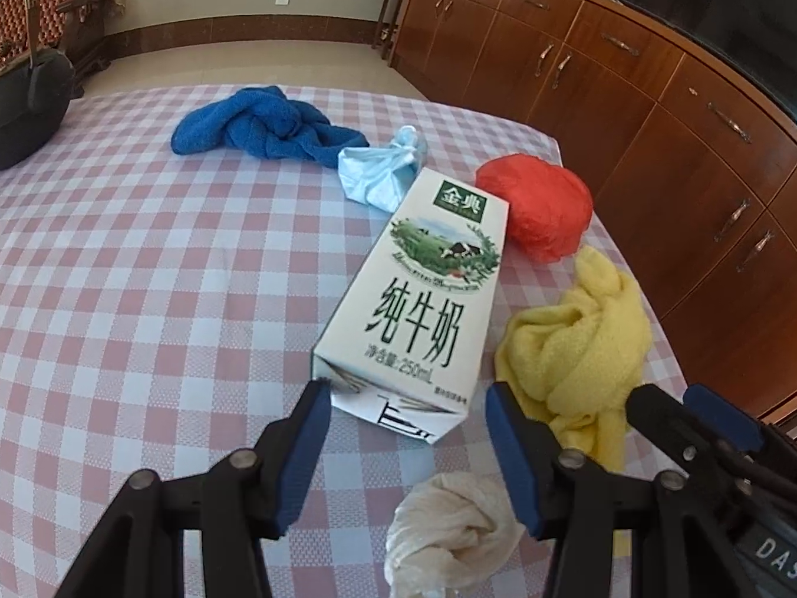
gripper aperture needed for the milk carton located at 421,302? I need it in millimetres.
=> Width-wise, the milk carton located at 421,302 comes in at 53 millimetres.
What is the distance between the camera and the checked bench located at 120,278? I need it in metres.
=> From the viewpoint of this photo, the checked bench located at 120,278 is 0.141 metres away.
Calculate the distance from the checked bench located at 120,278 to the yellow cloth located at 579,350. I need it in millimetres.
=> Going straight from the checked bench located at 120,278 to the yellow cloth located at 579,350 covers 212 millimetres.
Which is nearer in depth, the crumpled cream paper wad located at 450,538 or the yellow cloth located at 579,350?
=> Weighing the crumpled cream paper wad located at 450,538 against the yellow cloth located at 579,350 for camera distance, the nearer is the crumpled cream paper wad.
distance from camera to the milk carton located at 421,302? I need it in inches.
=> The distance between the lens and the milk carton located at 421,302 is 5.1 inches.
